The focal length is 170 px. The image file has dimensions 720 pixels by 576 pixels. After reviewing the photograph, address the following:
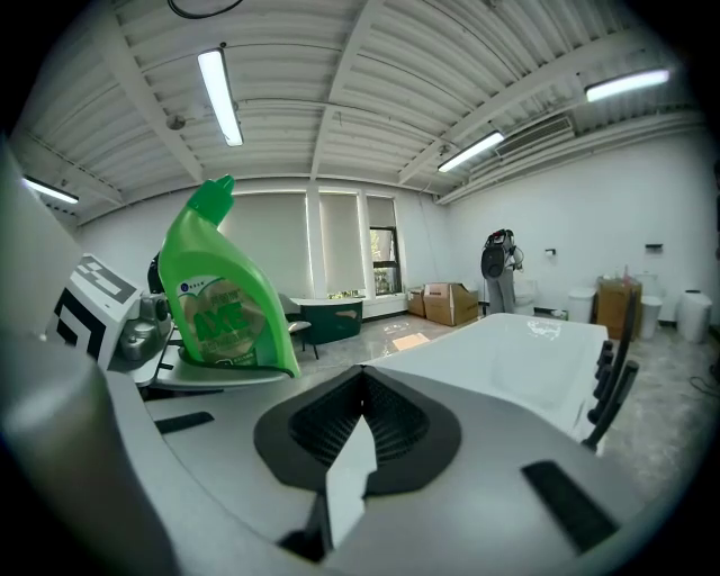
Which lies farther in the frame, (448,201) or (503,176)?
(448,201)

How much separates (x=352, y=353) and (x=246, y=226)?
8.604ft

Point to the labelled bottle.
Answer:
(219,294)

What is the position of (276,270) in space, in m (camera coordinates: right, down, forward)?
(-1.437, -0.259, 2.649)

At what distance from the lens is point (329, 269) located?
2942 mm

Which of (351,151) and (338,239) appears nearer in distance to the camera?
(351,151)

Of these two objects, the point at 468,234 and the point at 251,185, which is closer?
the point at 251,185

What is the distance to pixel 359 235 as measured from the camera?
3.10 m

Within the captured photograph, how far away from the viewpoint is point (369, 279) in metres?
3.10

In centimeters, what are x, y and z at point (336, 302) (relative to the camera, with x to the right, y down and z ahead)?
(-35.6, 22.9, 237.7)

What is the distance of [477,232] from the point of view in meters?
3.10

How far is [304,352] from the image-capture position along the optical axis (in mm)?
1961

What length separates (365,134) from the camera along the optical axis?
6.067 ft

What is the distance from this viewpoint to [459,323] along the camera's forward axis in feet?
7.70

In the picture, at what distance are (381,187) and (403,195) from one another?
0.51 m

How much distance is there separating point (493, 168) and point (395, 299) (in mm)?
3053

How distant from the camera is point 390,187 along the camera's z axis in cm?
320.8

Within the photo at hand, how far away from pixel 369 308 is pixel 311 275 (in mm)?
1209
